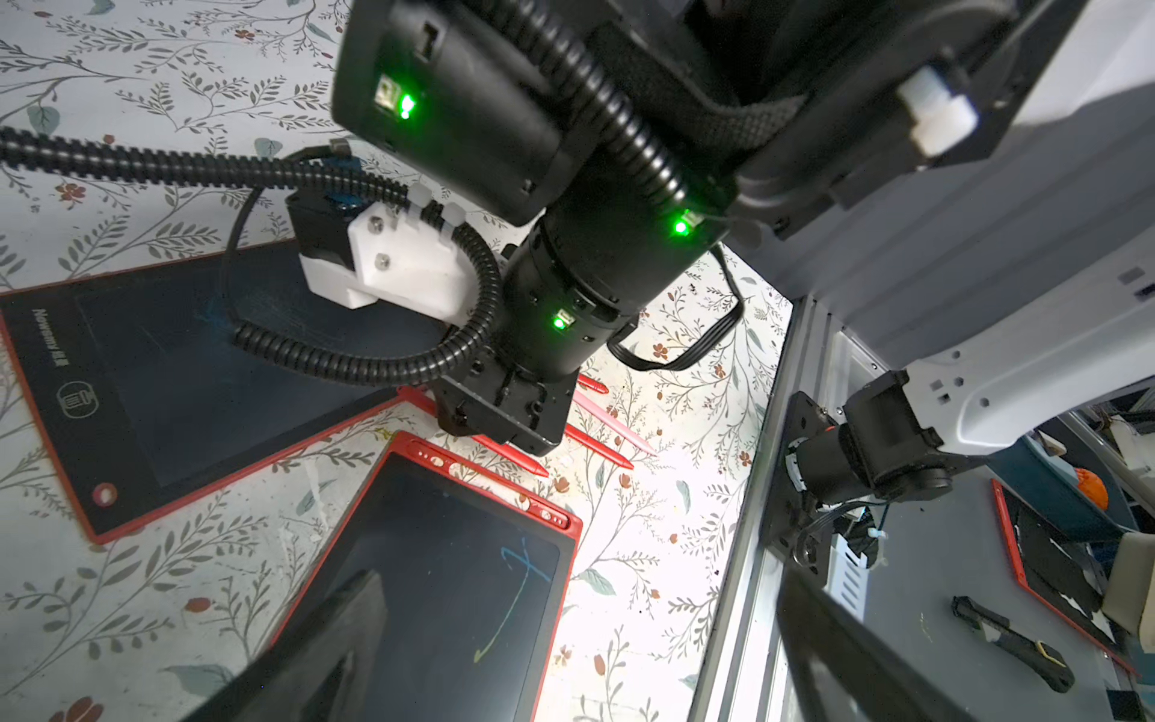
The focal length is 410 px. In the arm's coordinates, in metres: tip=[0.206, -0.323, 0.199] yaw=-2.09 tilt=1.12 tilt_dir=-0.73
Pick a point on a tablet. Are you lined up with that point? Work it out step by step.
Tablet: at (450, 594)
Spot straight below the gripper: (450, 631)
Gap right in the picture ≈ -0.003 m
Gap up in the picture ≈ 0.018 m
Picture right, in the arm's axes = (cos(yaw), sin(yaw)) = (cos(-2.09), sin(-2.09)) = (-0.496, -0.868)
Picture up, in the arm's axes = (-sin(yaw), cos(yaw)) = (0.868, -0.496)
Move = gap right × picture right + gap up × picture up = -0.003 × (-0.496, -0.868) + 0.018 × (0.868, -0.496) = (0.017, -0.006) m
New position = tip + move = (0.206, -0.323) + (0.017, -0.006) = (0.223, -0.329) m
Length of the move = √(0.017² + (-0.006)²) = 0.018 m
Lined up (within 0.02 m)? 0.018 < 0.02, so yes
